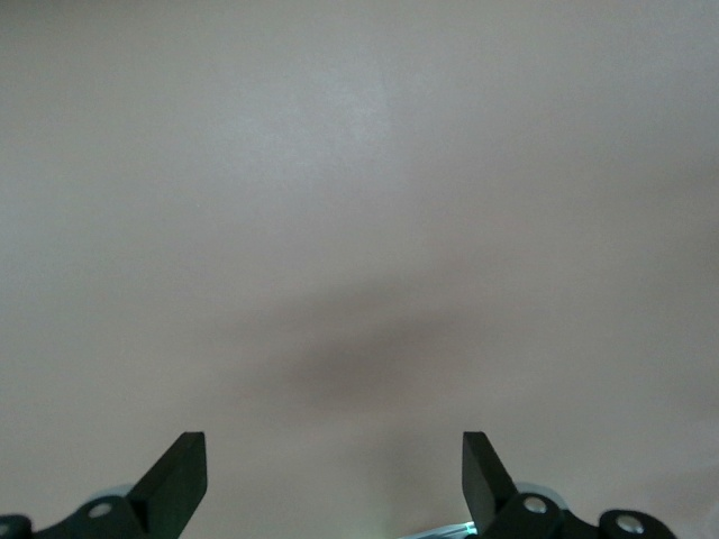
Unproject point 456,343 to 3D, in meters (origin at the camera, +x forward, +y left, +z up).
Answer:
(0.614, -0.132, -0.097)

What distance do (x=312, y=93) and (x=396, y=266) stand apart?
0.804 ft

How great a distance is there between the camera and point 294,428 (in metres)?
0.63

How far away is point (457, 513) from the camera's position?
0.67 metres

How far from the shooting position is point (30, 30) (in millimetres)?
513

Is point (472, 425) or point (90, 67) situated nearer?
point (90, 67)

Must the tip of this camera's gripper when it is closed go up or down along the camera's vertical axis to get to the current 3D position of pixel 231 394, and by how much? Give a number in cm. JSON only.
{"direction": "down", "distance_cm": 10.7}

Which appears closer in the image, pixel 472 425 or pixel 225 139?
pixel 225 139

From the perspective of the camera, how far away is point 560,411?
643mm

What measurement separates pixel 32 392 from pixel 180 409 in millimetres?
202

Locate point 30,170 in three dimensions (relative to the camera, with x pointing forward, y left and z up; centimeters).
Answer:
(54.2, 41.7, 13.1)

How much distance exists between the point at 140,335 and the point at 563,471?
2.138ft

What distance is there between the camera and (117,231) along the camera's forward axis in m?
0.56

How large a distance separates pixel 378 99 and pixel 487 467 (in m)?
0.51

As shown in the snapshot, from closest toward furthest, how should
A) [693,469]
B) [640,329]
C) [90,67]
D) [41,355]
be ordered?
[90,67], [41,355], [640,329], [693,469]

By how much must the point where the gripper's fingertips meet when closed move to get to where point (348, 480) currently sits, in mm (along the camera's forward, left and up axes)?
(483, 11, -245)

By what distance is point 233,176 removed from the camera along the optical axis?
1.826ft

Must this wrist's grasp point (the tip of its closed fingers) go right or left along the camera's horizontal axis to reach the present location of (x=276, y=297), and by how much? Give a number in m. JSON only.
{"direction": "left", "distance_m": 0.106}

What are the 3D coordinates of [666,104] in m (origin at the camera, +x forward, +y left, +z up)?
(0.567, -0.399, 0.223)

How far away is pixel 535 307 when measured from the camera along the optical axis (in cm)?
61.0

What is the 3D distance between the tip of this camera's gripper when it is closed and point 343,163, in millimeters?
446

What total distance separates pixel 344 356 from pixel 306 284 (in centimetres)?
11.5

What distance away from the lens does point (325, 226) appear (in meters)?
0.57

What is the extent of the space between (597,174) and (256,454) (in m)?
0.61

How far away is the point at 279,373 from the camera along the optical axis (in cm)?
60.9

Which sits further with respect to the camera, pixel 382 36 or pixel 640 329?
pixel 640 329

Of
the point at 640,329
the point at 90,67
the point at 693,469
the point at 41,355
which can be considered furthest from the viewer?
the point at 693,469
